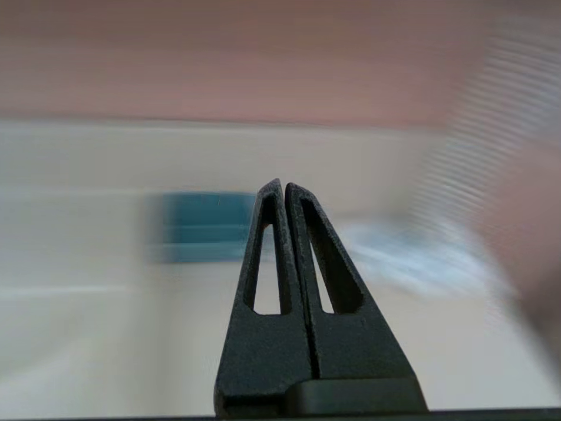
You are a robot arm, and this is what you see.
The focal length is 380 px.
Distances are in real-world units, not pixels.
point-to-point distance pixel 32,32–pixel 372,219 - 0.39 metres.
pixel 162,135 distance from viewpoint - 0.35 metres.
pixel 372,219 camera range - 0.48 metres.
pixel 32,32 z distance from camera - 0.28 metres.
